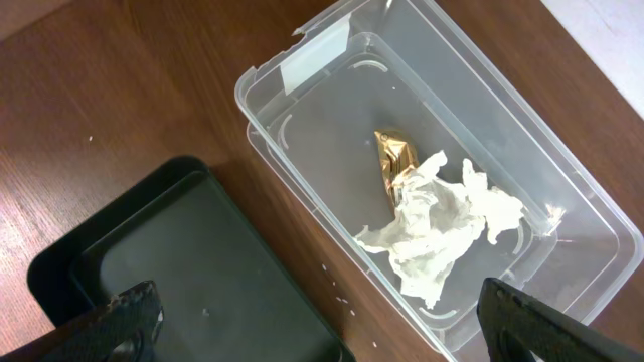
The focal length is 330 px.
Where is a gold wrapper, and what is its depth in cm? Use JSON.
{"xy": [396, 150], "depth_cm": 33.1}
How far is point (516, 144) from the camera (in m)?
0.31
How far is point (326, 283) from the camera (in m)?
0.34
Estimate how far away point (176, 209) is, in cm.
33.9
